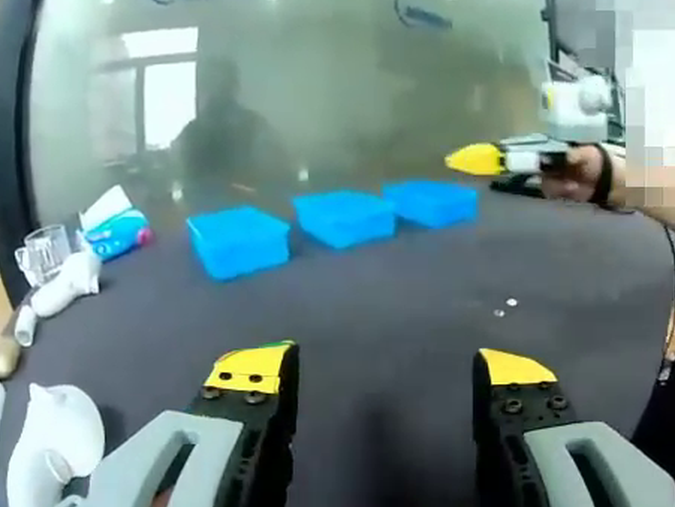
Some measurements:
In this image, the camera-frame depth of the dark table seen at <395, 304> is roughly 317 millimeters.
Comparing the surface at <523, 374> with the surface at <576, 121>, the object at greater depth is the surface at <576, 121>.
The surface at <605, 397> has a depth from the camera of 147 millimeters.
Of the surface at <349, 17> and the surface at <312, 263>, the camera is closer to the surface at <312, 263>.
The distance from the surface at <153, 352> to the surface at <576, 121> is 468 millimeters.
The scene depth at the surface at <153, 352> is 250 millimeters.
